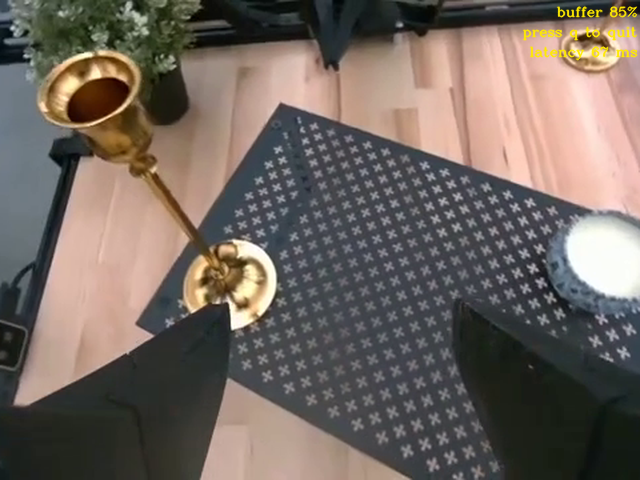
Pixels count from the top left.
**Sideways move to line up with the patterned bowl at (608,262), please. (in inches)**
right: 6.7 inches

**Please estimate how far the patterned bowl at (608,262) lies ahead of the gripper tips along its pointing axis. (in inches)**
5.5 inches

